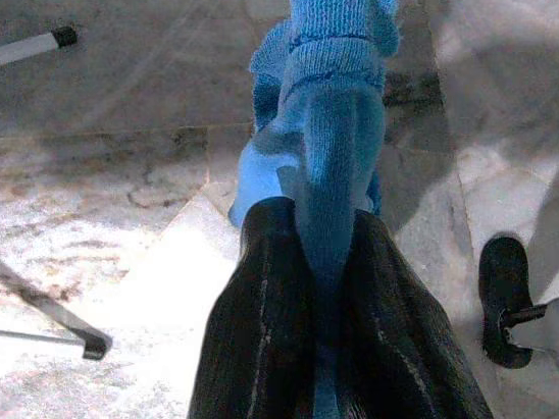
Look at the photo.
Is the spot at pixel <204, 177> out past 0.3 m from the camera? (yes/no)
Answer:
Yes
Checking: how far is the spot at pixel <138, 306> from my camera right now, in meters?
Answer:
Close to 0.634 m.
Can you tell how far the spot at pixel <153, 391> is from the camera, in meters?
Answer:
Somewhere near 0.636 m.
For this image, determine the depth of the spot at pixel <485, 104>. Answer in meters.
Answer:
The spot at pixel <485, 104> sits about 0.624 m away.
distance camera the spot at pixel <72, 331>
Answer in meters.
Answer:
It's 0.639 m away.
